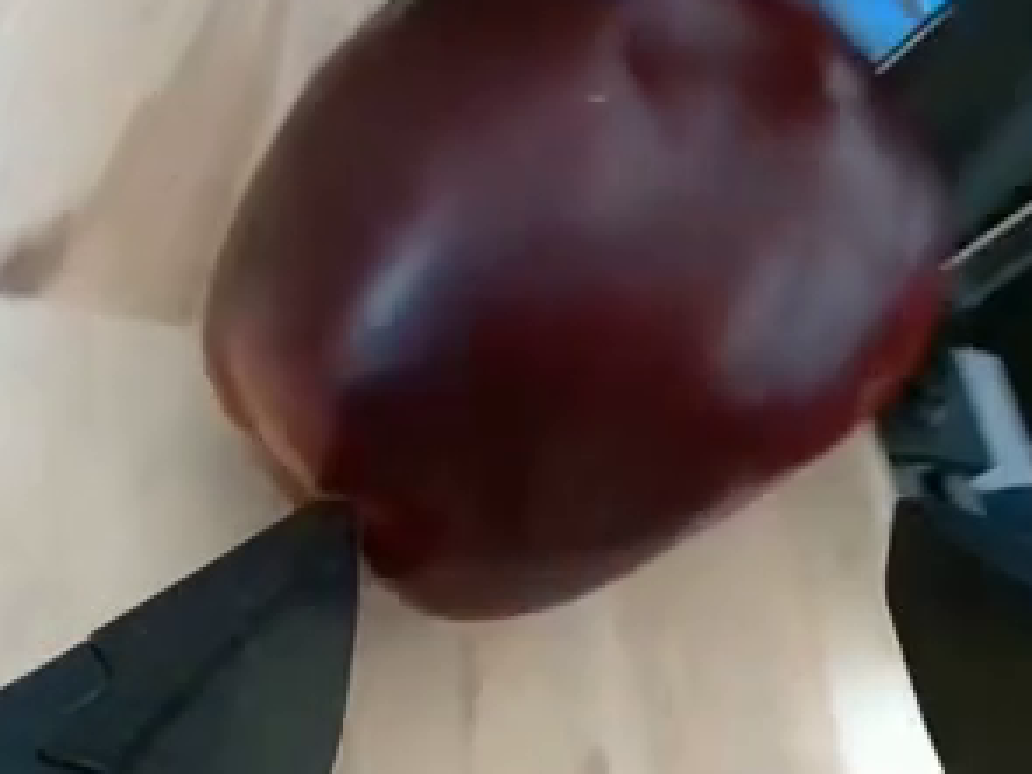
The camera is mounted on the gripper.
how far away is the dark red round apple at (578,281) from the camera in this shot 10.1 centimeters
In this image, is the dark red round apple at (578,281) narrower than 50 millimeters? no
